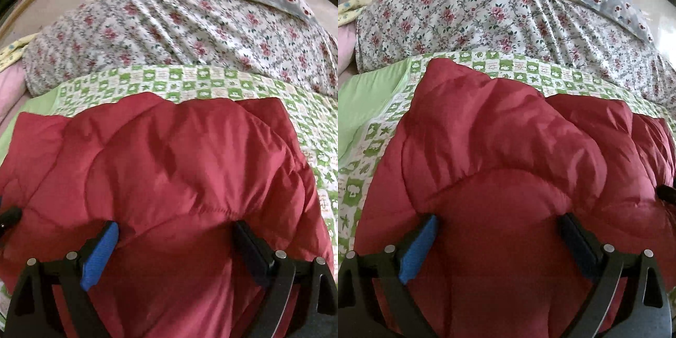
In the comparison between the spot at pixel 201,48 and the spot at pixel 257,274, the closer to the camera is the spot at pixel 257,274.
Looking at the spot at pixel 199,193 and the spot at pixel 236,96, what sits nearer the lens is the spot at pixel 199,193.
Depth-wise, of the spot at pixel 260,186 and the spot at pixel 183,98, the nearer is the spot at pixel 260,186.
